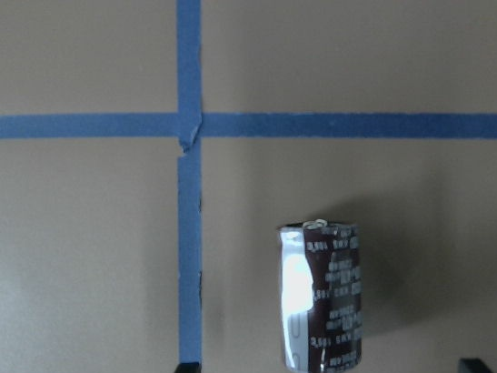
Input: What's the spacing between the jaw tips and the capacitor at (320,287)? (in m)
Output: Approximately 0.040m.
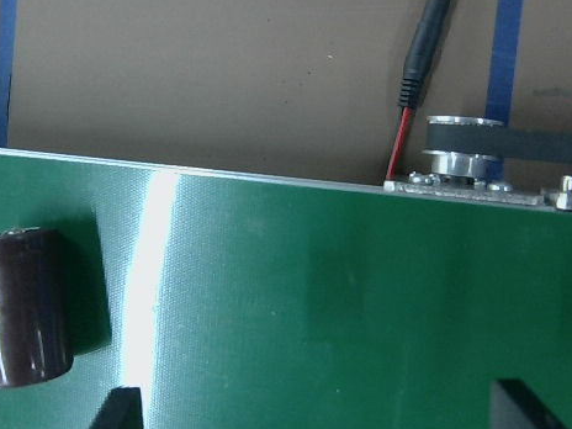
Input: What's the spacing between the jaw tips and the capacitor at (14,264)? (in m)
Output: Approximately 0.118m.
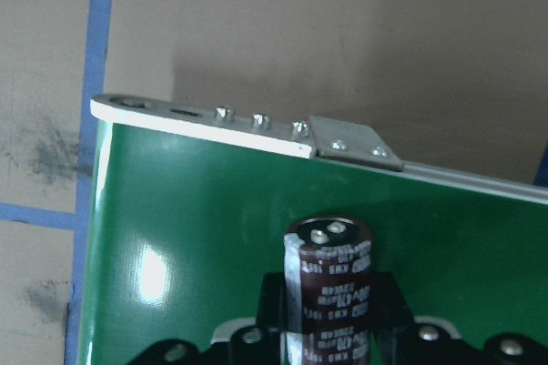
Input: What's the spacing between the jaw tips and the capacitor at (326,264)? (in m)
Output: Approximately 0.035m.
